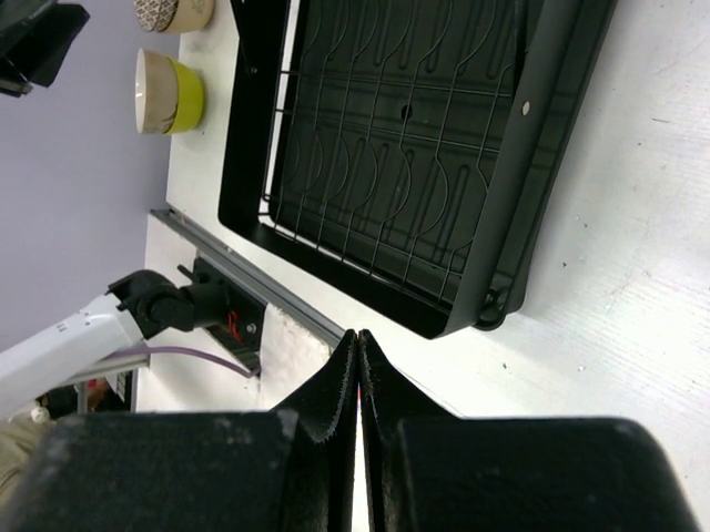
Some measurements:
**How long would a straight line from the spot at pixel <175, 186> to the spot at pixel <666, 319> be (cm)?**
It comes to 73.4 centimeters.

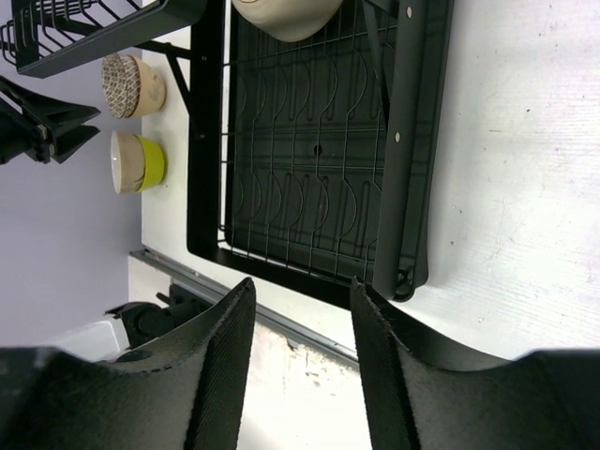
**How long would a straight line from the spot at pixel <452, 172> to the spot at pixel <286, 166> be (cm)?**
It comes to 20.4 centimeters.

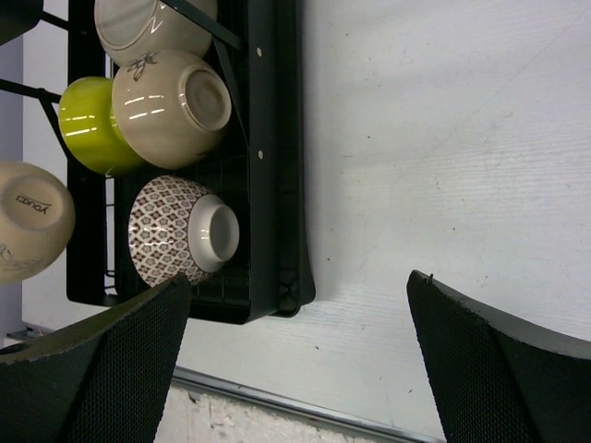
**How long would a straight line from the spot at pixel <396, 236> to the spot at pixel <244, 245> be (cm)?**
It comes to 16.6 centimeters.

